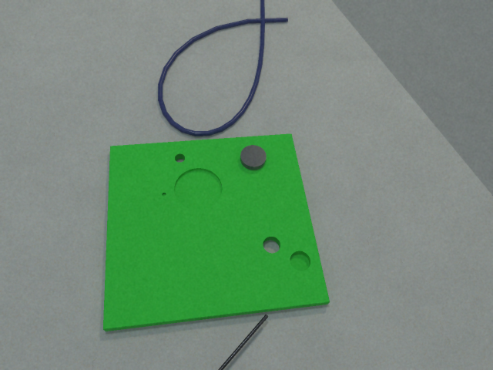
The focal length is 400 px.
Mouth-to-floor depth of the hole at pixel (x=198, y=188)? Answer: 0.004 metres
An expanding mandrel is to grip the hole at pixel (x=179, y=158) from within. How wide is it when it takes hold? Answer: 0.011 metres
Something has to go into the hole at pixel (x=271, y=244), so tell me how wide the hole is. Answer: 0.017 metres
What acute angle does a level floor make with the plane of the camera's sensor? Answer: 30 degrees
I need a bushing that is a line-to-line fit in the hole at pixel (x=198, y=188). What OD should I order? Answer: 0.049 metres
